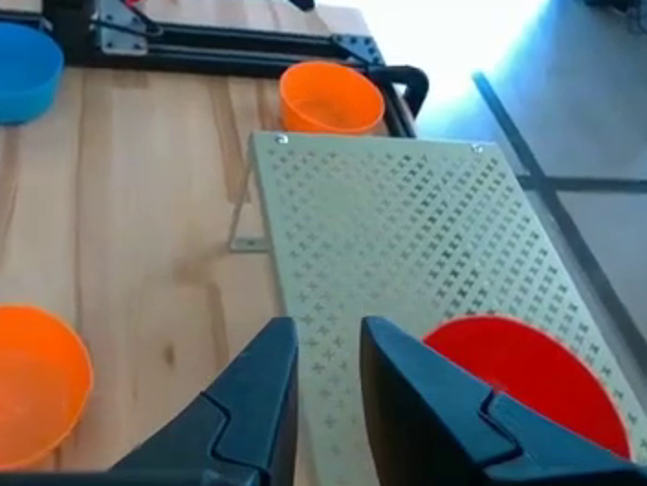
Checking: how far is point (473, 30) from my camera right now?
About 117.2 in.
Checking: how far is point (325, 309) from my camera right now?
About 14.6 in.
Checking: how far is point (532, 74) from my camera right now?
About 111.2 in.
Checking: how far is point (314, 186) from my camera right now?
About 17.3 in.
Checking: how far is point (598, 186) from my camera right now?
About 93.0 in.
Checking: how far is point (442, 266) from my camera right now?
About 16.6 in.
